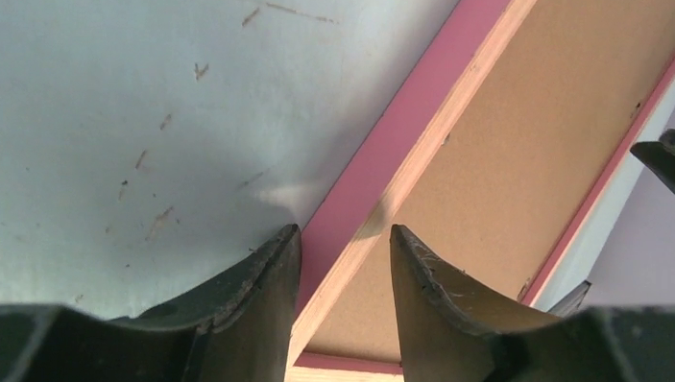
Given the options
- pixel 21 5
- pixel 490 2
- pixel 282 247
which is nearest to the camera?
pixel 21 5

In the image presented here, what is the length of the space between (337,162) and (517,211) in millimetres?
196

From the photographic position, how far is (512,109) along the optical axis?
228 millimetres

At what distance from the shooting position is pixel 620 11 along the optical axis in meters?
0.284

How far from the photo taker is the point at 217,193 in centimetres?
12.4

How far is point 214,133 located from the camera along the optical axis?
0.378 ft

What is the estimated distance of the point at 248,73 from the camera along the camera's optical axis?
0.375ft

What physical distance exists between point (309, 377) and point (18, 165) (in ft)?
0.444

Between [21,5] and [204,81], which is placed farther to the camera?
[204,81]

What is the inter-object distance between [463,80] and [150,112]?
0.358 feet

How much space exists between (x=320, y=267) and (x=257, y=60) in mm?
75

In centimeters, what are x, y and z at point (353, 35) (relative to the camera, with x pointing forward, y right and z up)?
(13.4, 0.5, 5.1)

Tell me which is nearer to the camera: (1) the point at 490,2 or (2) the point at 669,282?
(1) the point at 490,2

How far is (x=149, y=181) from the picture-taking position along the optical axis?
108 mm

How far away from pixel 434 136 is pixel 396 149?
1.7cm

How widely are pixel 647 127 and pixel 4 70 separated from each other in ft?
2.206

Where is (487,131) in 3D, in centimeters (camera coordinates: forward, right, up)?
(21.7, 8.0, 3.2)

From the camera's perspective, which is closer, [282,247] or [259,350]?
[259,350]

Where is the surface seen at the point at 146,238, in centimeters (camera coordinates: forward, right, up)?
(11.5, -5.3, -1.3)

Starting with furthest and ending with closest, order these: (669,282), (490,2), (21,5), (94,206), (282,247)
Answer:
(669,282), (490,2), (282,247), (94,206), (21,5)

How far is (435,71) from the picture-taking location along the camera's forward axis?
0.156 meters

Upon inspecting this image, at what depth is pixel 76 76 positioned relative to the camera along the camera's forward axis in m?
0.087

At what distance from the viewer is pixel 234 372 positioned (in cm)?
7.2
